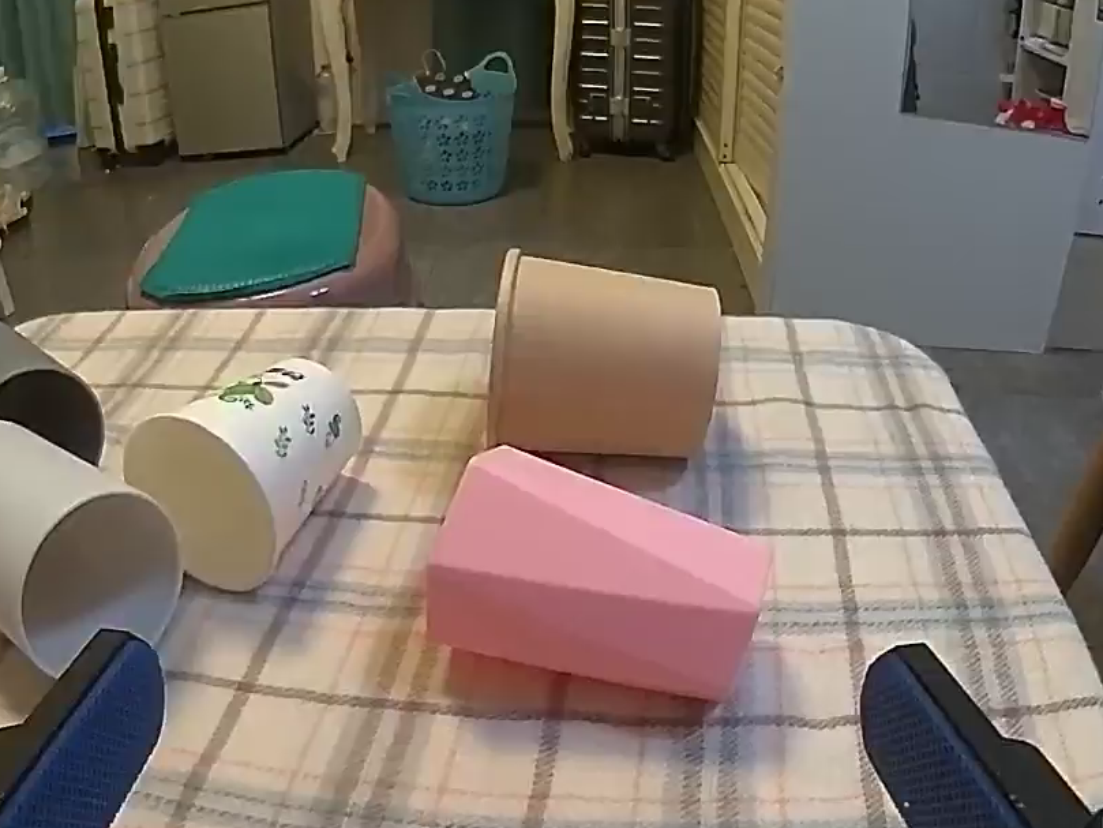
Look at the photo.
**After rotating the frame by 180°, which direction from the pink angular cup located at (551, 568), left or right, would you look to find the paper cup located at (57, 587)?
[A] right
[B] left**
A

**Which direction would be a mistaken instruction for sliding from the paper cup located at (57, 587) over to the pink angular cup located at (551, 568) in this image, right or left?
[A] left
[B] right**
A

